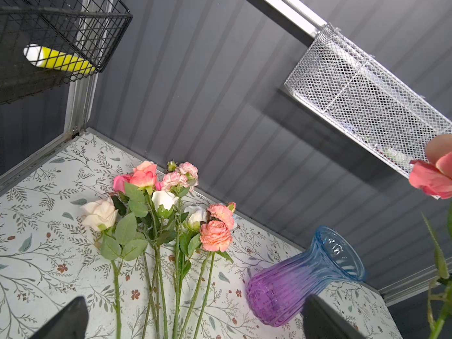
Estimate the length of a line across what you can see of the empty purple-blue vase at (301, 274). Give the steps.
True size ≈ 23.0 cm
Endpoints: (248, 305), (352, 247)
Size in the image = √((352 − 248)² + (305 − 247)²) = 119 px
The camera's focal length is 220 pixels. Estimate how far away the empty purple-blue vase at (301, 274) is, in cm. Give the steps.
Distance = focal length × true size / size in the image = 220 × 23.0 / 119 = 42.5 cm
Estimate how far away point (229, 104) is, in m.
0.55
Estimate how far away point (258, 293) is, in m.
0.46
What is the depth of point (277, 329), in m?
0.48
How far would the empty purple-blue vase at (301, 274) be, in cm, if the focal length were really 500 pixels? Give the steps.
Distance = focal length × true size / size in the image = 500 × 23.0 / 119 = 96.6 cm
